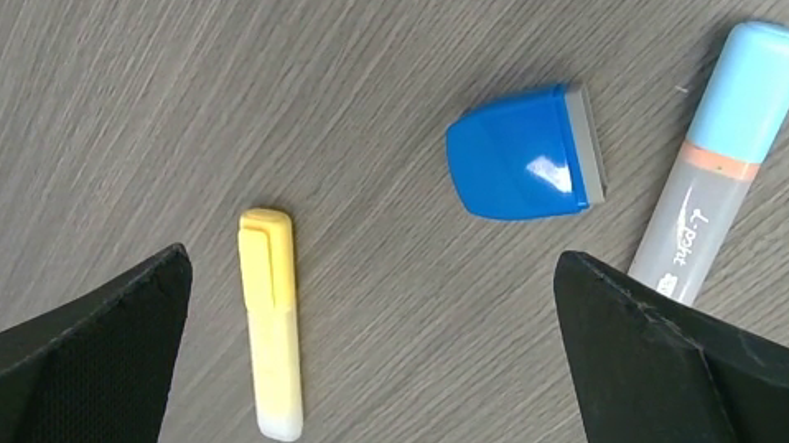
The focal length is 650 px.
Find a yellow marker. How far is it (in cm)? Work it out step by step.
Pixel: (266, 229)
Opposite edges: (248, 326), (294, 323)
Size in pixels = √((294 − 248)² + (326 − 323)²) = 46 px
Real size ≈ 2.1 cm
Distance from the camera = focal length × real size ÷ size in pixels = 650 × 2.1 ÷ 46 = 29.7 cm
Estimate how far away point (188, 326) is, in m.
0.330
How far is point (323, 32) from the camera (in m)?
0.253
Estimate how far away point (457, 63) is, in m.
0.238
